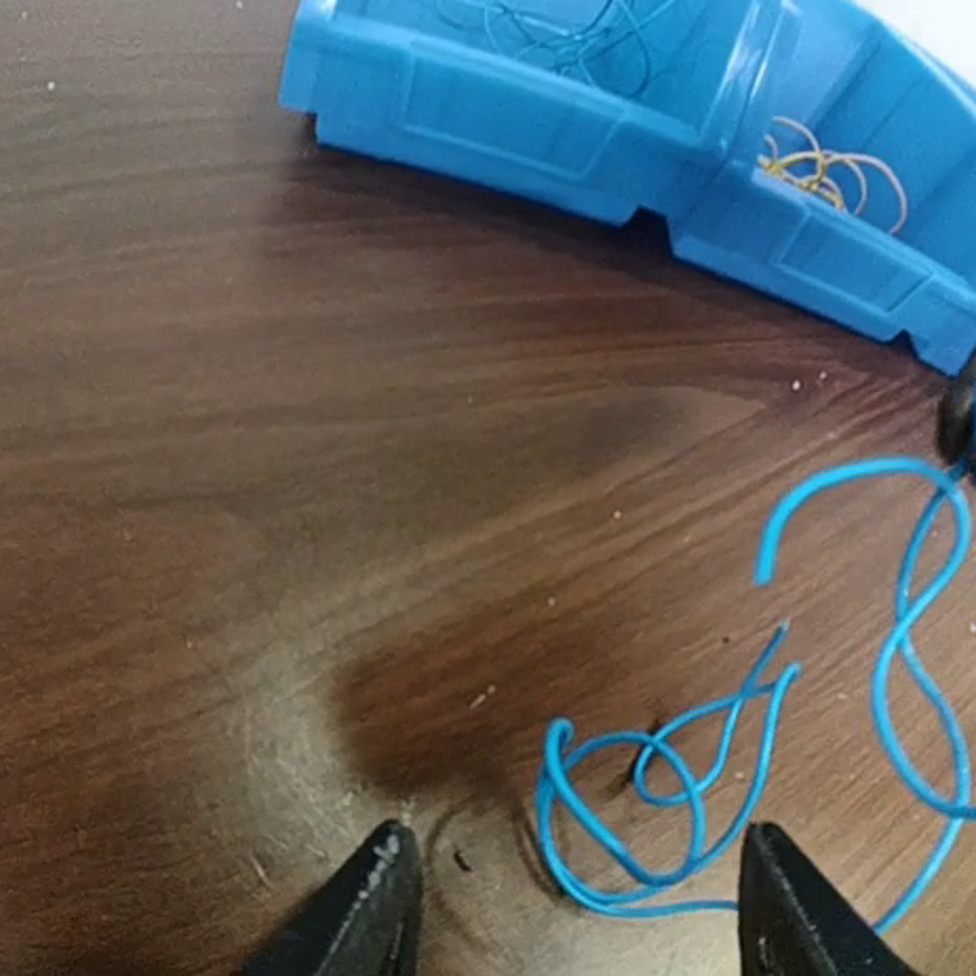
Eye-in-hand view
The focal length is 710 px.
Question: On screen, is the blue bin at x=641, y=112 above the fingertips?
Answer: Yes.

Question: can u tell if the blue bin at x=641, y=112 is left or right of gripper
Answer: Easy: right.

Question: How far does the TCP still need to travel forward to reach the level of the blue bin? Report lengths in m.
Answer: I'd say 0.188 meters.

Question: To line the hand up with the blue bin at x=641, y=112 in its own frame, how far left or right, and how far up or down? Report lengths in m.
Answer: Go 0.021 meters right and 0.114 meters up.

